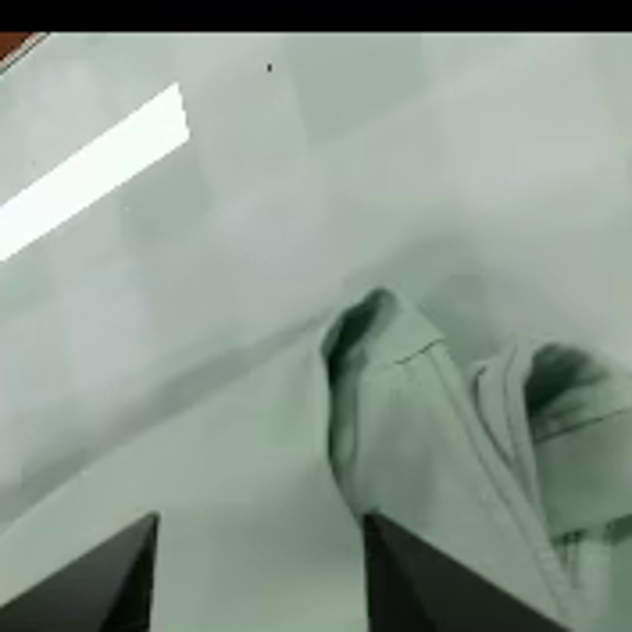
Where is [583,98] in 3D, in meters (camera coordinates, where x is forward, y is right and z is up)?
(0.204, 0.063, 0.051)

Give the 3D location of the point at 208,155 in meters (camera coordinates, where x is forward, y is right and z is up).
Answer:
(0.264, -0.034, 0.051)

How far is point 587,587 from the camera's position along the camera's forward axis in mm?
190

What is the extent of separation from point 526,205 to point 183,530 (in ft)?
0.459

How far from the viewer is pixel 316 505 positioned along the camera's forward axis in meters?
0.229

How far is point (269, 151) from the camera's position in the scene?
25.2cm

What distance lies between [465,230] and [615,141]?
0.039m

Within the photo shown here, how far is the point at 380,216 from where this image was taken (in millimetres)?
229

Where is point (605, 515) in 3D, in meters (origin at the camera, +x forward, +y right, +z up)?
(0.190, 0.066, -0.046)

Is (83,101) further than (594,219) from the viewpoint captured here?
Yes

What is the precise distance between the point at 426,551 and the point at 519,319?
0.066 m

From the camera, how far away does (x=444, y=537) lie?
20.5 cm

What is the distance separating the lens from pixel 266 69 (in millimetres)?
255

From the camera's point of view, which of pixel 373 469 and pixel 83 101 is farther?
pixel 83 101

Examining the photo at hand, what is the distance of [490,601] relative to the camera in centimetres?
14.3

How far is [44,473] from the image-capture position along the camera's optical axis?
0.289 meters

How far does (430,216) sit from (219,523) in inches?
4.33

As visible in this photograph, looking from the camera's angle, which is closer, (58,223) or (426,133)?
(426,133)

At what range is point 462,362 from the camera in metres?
0.214

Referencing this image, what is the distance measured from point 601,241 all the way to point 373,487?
3.29 inches

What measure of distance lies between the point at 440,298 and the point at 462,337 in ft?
0.040
